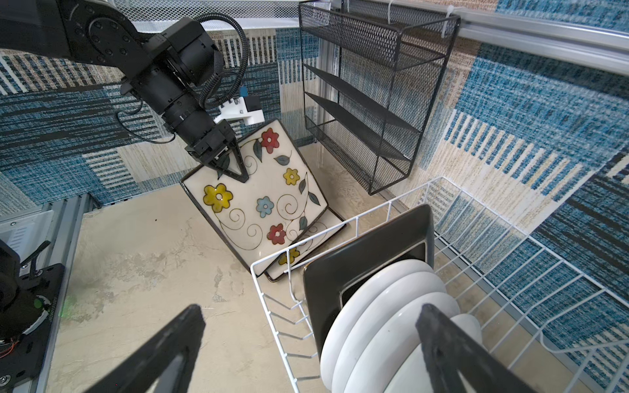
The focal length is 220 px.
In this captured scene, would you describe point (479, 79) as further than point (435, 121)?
No

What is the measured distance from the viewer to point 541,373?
1.135ft

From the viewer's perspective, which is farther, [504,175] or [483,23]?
[504,175]

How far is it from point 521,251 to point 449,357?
1.544ft

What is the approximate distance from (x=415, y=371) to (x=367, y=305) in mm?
64

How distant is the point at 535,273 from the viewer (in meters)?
0.390

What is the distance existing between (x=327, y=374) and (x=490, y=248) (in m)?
0.407

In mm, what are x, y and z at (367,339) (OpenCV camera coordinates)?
(56, 137, 221)

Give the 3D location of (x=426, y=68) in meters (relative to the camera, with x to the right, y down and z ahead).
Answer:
(0.236, -0.241, 0.452)

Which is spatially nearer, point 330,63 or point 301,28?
point 301,28

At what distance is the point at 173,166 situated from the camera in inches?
26.38

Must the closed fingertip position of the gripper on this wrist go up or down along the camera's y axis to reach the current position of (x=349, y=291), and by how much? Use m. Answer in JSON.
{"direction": "down", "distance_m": 0.050}

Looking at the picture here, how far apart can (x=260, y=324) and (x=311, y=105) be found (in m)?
0.589

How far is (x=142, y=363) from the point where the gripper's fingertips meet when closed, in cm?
5.7

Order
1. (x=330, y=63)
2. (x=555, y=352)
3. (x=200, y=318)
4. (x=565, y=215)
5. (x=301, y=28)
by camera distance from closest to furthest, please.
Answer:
(x=200, y=318)
(x=565, y=215)
(x=555, y=352)
(x=301, y=28)
(x=330, y=63)

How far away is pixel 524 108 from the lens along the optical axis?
1.127 ft

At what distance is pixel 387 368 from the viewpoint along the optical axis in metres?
0.204

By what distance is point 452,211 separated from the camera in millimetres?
495

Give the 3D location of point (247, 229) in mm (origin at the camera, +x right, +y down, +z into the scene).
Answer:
(-120, 63, 416)

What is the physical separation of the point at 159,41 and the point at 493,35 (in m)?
0.448

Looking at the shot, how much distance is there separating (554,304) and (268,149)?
1.857 ft

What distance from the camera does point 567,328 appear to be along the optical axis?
371 mm

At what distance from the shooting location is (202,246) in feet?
1.615

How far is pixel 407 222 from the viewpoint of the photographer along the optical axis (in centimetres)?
27.2

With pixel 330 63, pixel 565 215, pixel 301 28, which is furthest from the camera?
pixel 330 63

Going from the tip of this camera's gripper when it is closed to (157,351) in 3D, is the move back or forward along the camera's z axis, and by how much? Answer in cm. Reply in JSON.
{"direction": "back", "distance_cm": 2.6}

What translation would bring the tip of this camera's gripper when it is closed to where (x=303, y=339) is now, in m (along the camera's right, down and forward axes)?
(-0.011, 0.176, 0.274)
